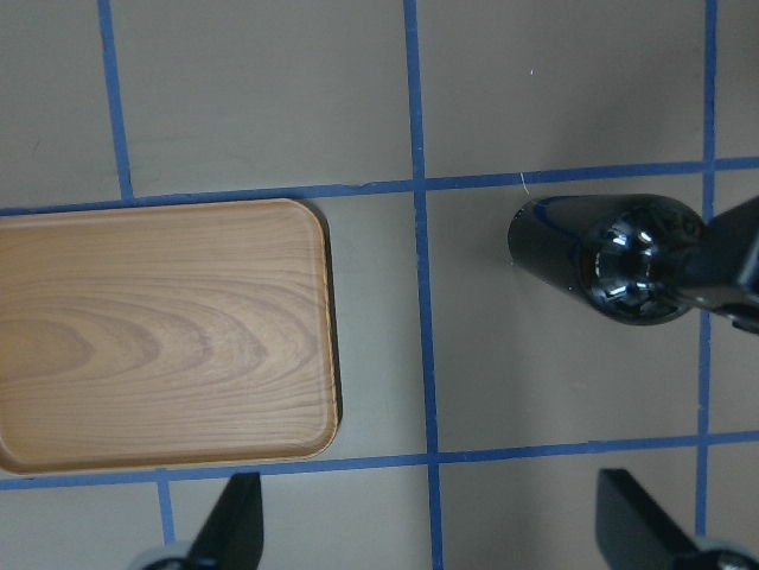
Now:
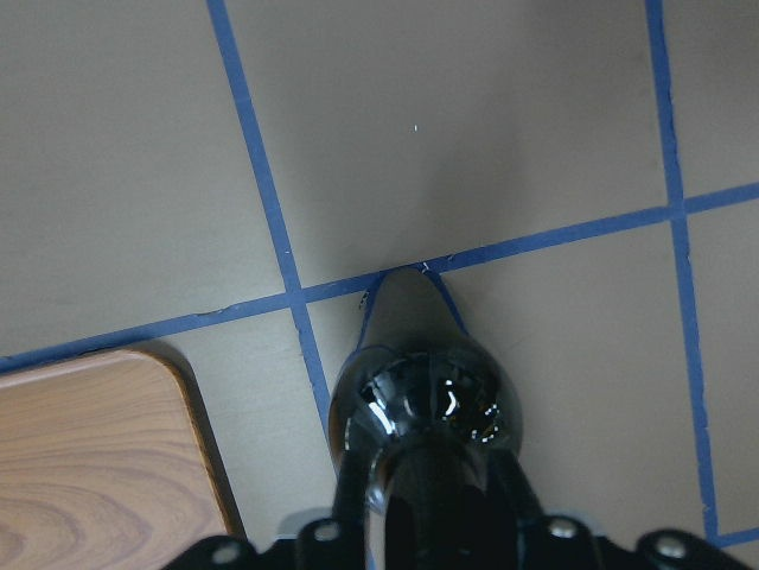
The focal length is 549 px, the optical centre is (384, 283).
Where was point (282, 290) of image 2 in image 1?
[410, 177]
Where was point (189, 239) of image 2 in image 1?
[350, 126]
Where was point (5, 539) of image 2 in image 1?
[147, 344]
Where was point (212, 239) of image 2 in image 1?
[367, 129]
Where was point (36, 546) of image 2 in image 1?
[170, 354]
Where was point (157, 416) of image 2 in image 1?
[294, 259]
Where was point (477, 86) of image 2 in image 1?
[580, 50]
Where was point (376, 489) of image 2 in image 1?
moved
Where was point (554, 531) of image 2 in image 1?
on the gripper
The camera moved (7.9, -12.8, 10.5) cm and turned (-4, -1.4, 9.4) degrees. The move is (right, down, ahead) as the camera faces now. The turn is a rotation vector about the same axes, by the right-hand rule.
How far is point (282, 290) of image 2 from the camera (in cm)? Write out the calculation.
In image 1: (410, 177)
Lens distortion: small
Without the rotation = (410, 177) rotated by (4, 1.4, -9.4) degrees = (403, 133)
Disparity in y = 133 - 290 = -157 px
Pixels from centre = 133 - 283 = -150 px
Depth = (focal length · move down - pixels from centre · move ahead) / disparity = (549 · (-12.8) - (-150) · 10.5) / (-157) = (-7027.2 - (-1575)) / (-157) = -5452.2 / (-157) = 34.7 cm
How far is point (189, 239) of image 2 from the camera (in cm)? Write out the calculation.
In image 1: (350, 126)
Lens distortion: small
Without the rotation = (350, 126) rotated by (4, 1.4, -9.4) degrees = (334, 91)
Disparity in y = 91 - 239 = -148 px
Pixels from centre = 91 - 283 = -192 px
Depth = (focal length · move down - pixels from centre · move ahead) / disparity = (549 · (-12.8) - (-192) · 10.5) / (-148) = (-7027.2 - (-2016)) / (-148) = -5011.2 / (-148) = 33.9 cm
